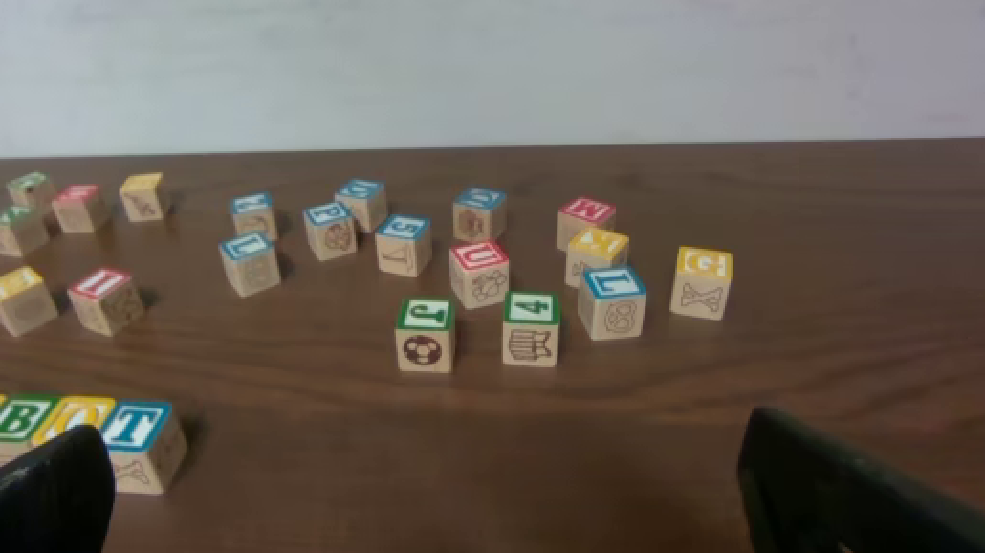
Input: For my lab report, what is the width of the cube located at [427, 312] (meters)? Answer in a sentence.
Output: To fit around the cube located at [427, 312], the fingers should spread 0.031 m.
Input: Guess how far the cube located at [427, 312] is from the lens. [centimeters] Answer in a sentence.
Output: The distance from the camera to the cube located at [427, 312] is 34.8 cm.
